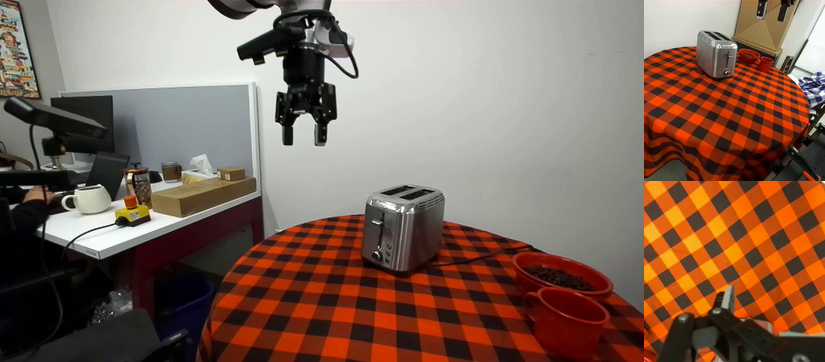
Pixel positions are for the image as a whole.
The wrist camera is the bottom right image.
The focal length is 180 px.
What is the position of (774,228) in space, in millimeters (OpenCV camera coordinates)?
(101, -108, 454)

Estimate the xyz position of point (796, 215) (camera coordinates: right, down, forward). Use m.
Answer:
(0.150, -0.136, 0.439)

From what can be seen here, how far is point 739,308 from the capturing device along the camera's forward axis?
526 mm

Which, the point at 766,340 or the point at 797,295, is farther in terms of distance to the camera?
the point at 797,295

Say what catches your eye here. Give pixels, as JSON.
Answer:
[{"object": "toaster", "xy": [765, 324]}]

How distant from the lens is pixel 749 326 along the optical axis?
0.094 m

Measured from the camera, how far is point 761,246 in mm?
471

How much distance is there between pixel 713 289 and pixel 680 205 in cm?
23.5

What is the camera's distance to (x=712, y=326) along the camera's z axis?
112mm

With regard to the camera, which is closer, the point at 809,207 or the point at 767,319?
the point at 809,207

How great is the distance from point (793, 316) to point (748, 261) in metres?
0.201

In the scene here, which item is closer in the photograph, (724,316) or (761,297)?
(724,316)

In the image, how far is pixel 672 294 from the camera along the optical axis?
554 mm

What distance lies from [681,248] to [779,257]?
26.5 centimetres

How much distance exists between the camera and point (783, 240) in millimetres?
458

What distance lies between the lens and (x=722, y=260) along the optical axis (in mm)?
500

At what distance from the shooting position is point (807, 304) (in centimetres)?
48.8

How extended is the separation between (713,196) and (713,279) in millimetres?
215
